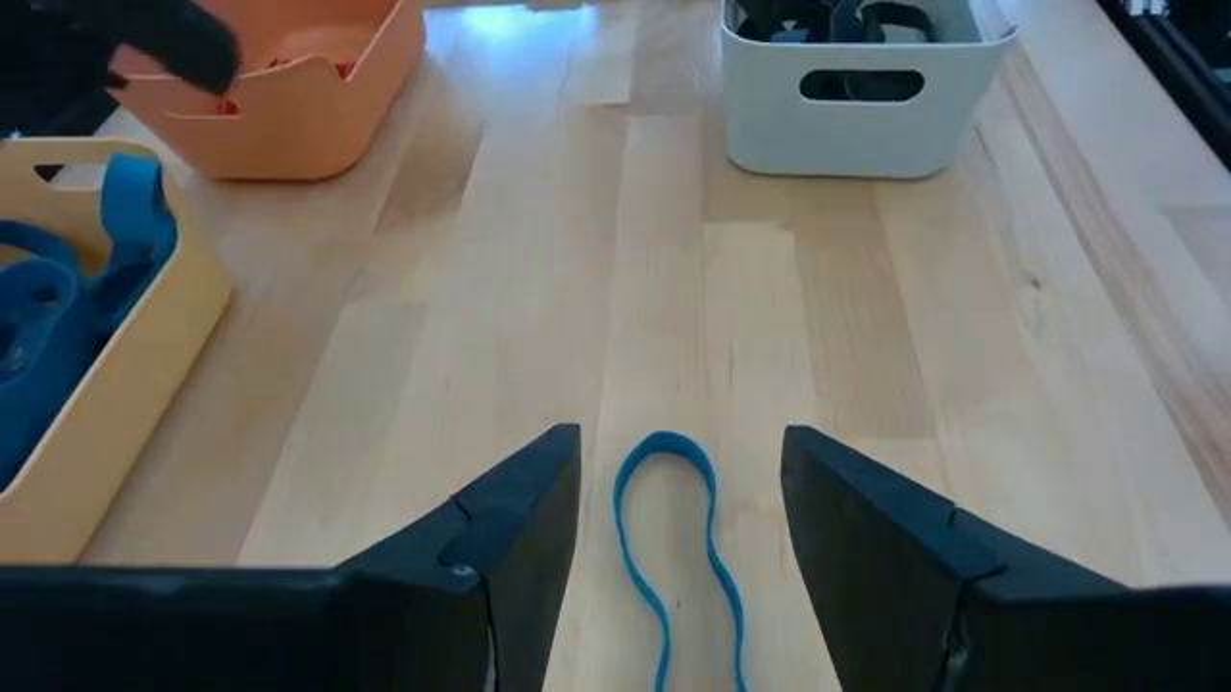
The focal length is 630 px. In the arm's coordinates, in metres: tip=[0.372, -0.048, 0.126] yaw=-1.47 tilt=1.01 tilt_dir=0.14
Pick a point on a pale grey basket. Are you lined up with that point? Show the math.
Pale grey basket: pixel (797, 135)
Going straight down, the gripper lands at: (679, 647)
Error right in the picture: about 0.076 m
Error up in the picture: about 0.240 m
Picture right, in the arm's axes = (cos(yaw), sin(yaw)) = (cos(-1.47), sin(-1.47)) = (0.101, -0.995)
Picture up, in the arm's axes = (-sin(yaw), cos(yaw)) = (0.995, 0.101)
Move = error right * picture right + error up * picture up = 0.076 * (0.101, -0.995) + 0.240 * (0.995, 0.101) = (0.246, -0.051) m
Target = tip + move = (0.372, -0.048) + (0.246, -0.051) = (0.618, -0.099) m
Length of the move = sqrt(0.246^2 + (-0.051)^2) = 0.251 m
Lined up (within 0.02 m)? 0.251 >= 0.02, so no
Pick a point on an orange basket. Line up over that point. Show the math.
Orange basket: pixel (318, 125)
Going straight down, the gripper lands at: (679, 647)
Error right in the picture: about -0.189 m
Error up in the picture: about 0.267 m
Picture right, in the arm's axes = (cos(yaw), sin(yaw)) = (cos(-1.47), sin(-1.47)) = (0.101, -0.995)
Picture up, in the arm's axes = (-sin(yaw), cos(yaw)) = (0.995, 0.101)
Move = error right * picture right + error up * picture up = -0.189 * (0.101, -0.995) + 0.267 * (0.995, 0.101) = (0.247, 0.215) m
Target = tip + move = (0.372, -0.048) + (0.247, 0.215) = (0.619, 0.167) m
Length of the move = sqrt(0.247^2 + 0.215^2) = 0.327 m
Lined up already (within 0.02 m)? 0.327 >= 0.02, so no
